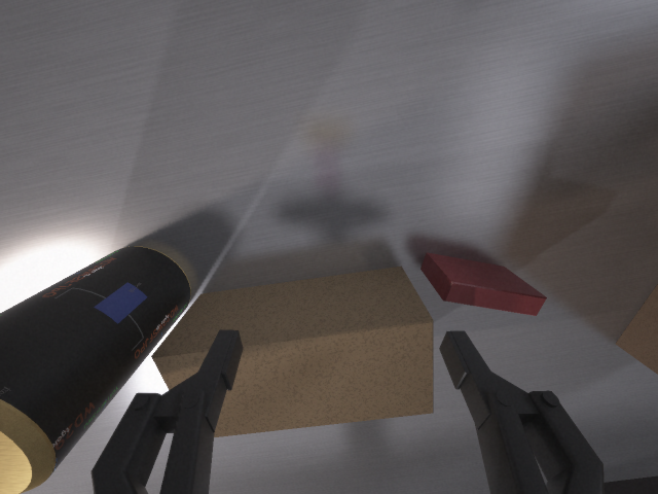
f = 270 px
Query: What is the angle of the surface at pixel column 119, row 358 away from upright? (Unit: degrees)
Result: 0 degrees
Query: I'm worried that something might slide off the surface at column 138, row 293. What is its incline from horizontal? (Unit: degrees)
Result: 90 degrees
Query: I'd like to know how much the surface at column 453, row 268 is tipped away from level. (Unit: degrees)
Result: 90 degrees
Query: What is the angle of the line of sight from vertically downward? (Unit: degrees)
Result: 22 degrees
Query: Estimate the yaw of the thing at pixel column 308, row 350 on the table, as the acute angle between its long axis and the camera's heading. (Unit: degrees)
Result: 83 degrees
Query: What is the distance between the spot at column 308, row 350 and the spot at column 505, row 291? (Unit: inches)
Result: 4.8 inches
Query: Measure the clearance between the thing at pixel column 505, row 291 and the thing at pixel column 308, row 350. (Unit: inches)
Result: 0.6 inches
